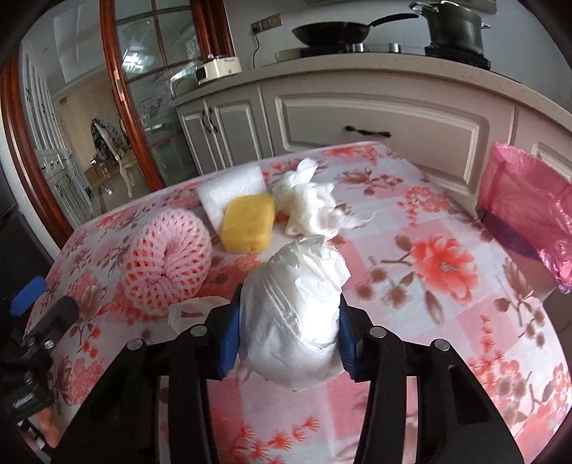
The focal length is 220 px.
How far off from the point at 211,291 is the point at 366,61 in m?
0.524

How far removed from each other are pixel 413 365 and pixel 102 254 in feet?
1.367

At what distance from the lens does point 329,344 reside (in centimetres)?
8.4

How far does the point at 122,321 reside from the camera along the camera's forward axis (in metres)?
0.173

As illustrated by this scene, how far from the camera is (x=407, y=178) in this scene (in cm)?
28.2

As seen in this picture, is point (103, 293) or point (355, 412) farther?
point (103, 293)

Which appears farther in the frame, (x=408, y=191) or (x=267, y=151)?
(x=267, y=151)

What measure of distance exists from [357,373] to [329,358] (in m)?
0.019

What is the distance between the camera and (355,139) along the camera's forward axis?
1.758 ft

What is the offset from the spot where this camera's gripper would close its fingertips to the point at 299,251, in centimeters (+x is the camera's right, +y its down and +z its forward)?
(0.4, -3.0, -3.1)

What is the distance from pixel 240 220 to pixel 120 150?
108.45 inches

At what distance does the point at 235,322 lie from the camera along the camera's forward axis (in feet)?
0.291

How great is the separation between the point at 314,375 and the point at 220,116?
1008 mm

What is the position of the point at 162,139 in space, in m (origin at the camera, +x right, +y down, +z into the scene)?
(-0.844, -0.650, 1.212)

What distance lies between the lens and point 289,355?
0.080m

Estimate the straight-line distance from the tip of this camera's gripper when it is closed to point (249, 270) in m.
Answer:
0.082

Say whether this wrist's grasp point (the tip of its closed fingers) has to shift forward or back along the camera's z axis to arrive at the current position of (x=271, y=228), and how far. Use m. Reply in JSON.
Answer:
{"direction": "forward", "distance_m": 0.081}

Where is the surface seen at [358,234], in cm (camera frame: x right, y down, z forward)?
(7.2, -0.2, 21.5)

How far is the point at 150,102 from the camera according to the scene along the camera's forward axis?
3.368 feet

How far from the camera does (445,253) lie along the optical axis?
0.174 m

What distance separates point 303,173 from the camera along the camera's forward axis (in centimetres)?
23.4

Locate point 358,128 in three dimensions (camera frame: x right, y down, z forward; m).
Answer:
(0.186, -0.282, 0.510)

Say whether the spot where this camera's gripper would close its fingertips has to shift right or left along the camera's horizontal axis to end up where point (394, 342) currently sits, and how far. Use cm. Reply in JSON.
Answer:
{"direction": "right", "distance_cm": 3.9}

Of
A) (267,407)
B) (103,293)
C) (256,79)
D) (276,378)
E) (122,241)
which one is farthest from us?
(256,79)

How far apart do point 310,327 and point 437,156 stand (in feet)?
1.717

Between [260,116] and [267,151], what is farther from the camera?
[267,151]

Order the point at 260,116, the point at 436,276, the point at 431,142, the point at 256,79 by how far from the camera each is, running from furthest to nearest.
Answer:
the point at 260,116
the point at 256,79
the point at 431,142
the point at 436,276
